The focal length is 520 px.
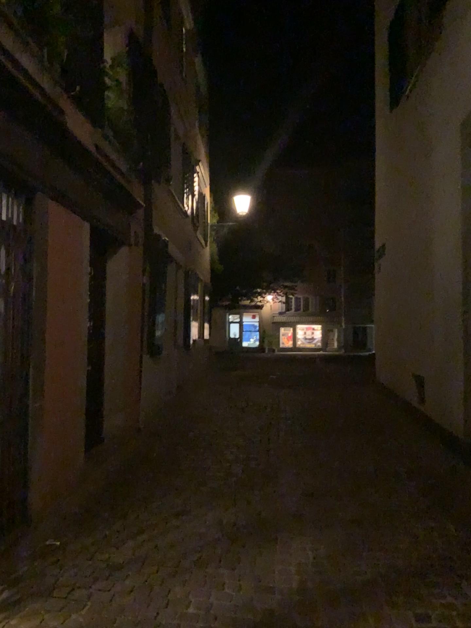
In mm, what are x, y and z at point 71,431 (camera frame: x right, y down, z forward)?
(-1209, 922, 3879)

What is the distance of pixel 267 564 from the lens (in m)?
2.89

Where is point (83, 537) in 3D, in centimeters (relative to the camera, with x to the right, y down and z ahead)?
(-91, 138, 314)

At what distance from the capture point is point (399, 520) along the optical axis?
3.44 metres

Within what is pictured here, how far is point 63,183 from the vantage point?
3717mm

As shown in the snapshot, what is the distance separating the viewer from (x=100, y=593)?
2562 mm

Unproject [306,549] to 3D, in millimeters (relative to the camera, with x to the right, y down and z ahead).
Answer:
(420, 1411, 3051)

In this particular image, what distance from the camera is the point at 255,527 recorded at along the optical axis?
11.0 ft

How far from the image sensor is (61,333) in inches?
145

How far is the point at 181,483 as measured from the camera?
415cm

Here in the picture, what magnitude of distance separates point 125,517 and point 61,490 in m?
0.56

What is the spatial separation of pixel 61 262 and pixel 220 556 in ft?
7.18

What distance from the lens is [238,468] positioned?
15.0 ft

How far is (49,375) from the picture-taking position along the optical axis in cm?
356

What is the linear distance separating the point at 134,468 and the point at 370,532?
209 centimetres
